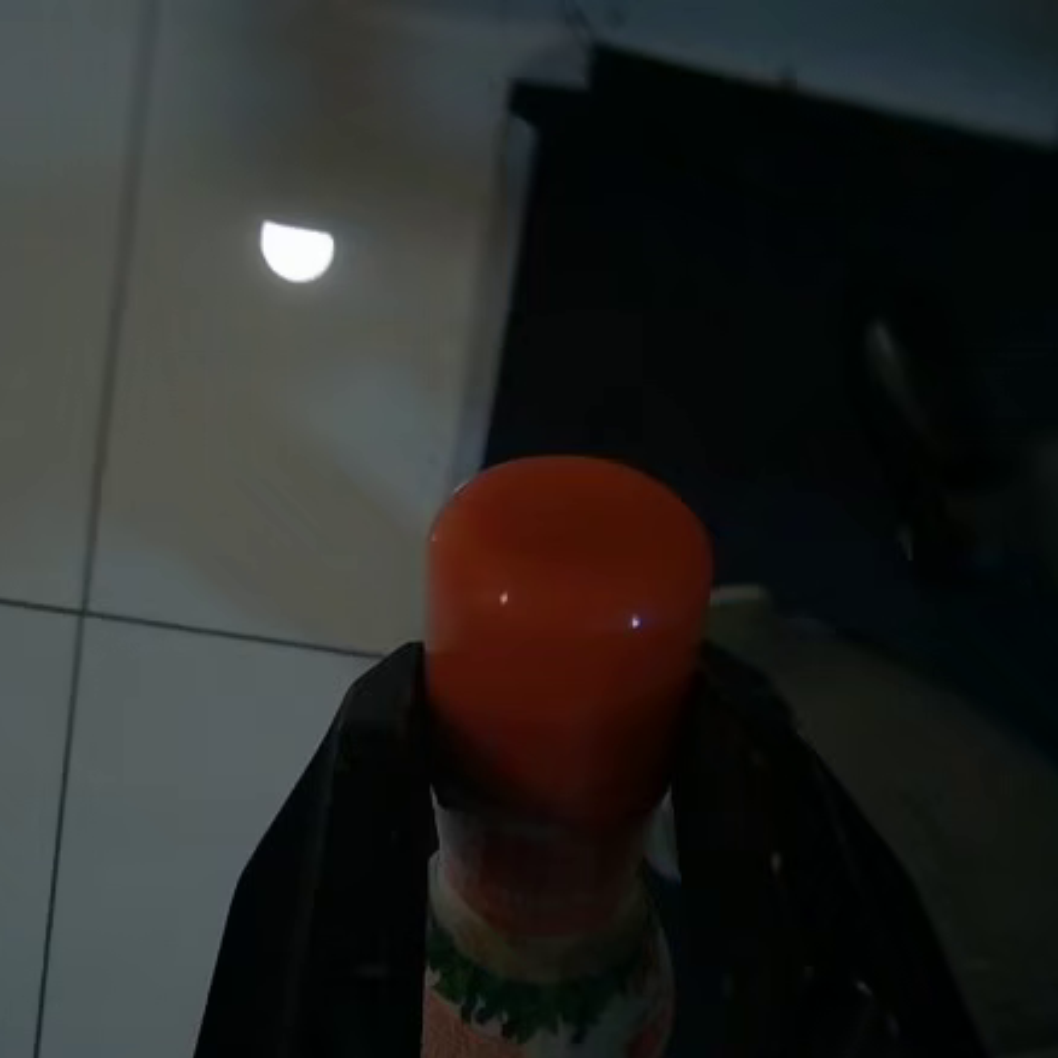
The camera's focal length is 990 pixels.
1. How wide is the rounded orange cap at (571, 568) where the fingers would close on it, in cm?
Somewhere near 2.4 centimeters.
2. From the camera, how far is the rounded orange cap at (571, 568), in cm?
I'd estimate 8.3 centimeters.
